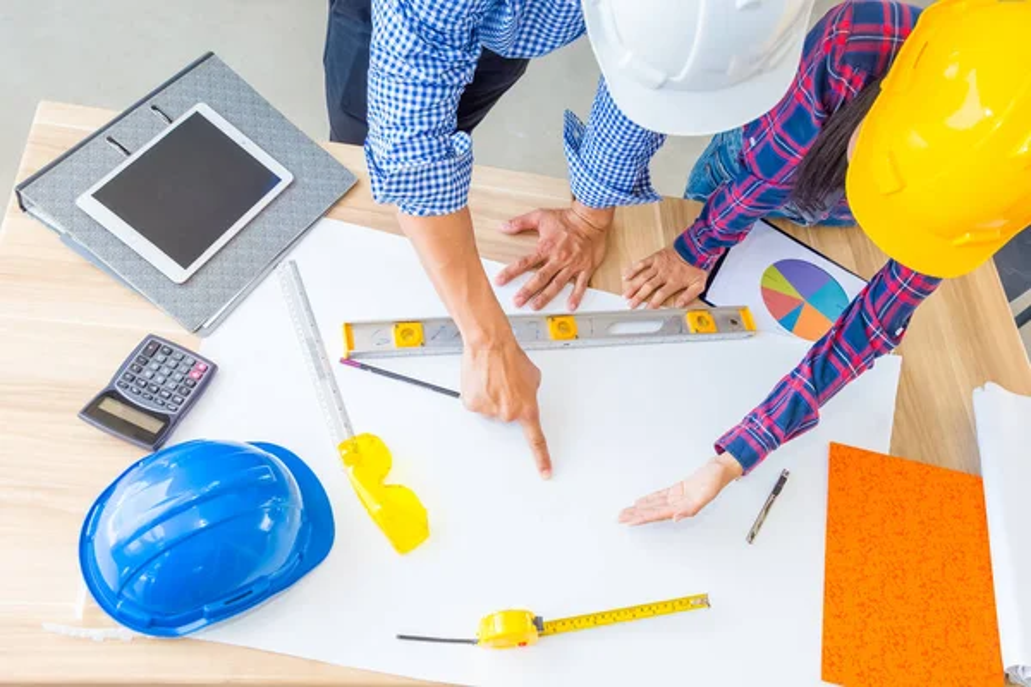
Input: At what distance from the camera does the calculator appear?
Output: 1.57 metres
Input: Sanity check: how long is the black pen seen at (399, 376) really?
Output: 0.17 metres
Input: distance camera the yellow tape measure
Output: 1.55 metres
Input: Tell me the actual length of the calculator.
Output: 0.16 metres
